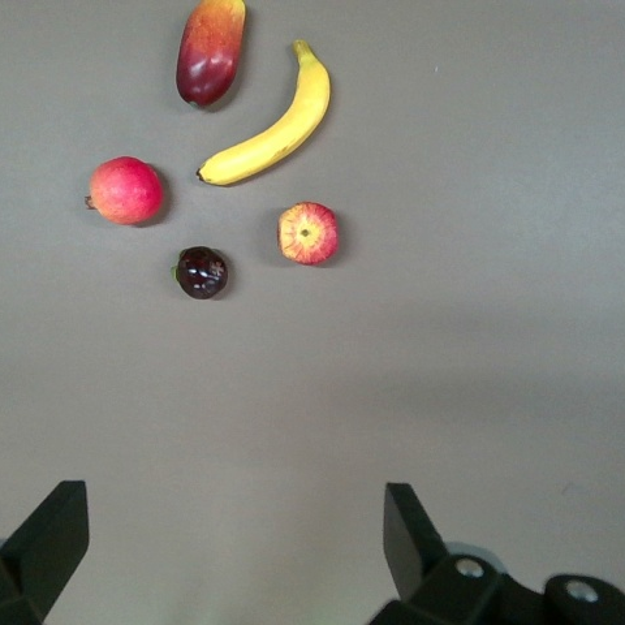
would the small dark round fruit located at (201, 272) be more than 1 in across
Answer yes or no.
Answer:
Yes.
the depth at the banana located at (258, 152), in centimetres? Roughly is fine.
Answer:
Around 56 cm.
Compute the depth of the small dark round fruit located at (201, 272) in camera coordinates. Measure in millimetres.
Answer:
Depth: 570 mm.
